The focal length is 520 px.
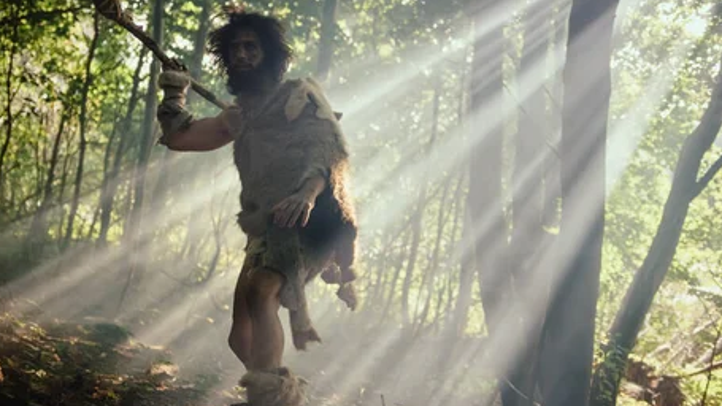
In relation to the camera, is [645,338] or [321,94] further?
[645,338]

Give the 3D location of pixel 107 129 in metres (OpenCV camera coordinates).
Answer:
(-8.24, -2.39, 16.73)

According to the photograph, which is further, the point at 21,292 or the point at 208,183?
the point at 208,183

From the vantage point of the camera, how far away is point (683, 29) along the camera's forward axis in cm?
1217

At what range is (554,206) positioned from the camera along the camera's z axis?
5649 millimetres

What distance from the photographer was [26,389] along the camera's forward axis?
92.0 inches

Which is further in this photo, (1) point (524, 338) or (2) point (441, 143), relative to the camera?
(2) point (441, 143)

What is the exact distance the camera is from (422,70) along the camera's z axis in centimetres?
1519

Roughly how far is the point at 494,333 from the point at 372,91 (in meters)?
11.7

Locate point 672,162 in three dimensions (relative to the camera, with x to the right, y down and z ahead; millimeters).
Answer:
(8672, -1117, 15140)

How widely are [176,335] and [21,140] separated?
5.91 metres

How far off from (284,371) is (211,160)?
14670 mm

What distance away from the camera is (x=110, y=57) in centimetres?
1099

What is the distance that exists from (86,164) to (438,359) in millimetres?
23671

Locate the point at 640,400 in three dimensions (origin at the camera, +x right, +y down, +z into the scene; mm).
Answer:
(4755, 3376, 9060)

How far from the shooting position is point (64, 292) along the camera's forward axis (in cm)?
906

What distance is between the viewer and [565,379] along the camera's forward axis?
158 inches

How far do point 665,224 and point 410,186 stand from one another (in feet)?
42.5

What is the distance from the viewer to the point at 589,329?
4.03 m

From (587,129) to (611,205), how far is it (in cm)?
1367

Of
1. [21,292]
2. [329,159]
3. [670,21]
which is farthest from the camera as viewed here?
[670,21]

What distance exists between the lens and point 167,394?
12.3 ft

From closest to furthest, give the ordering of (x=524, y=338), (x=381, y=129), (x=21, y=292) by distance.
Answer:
(x=524, y=338), (x=21, y=292), (x=381, y=129)
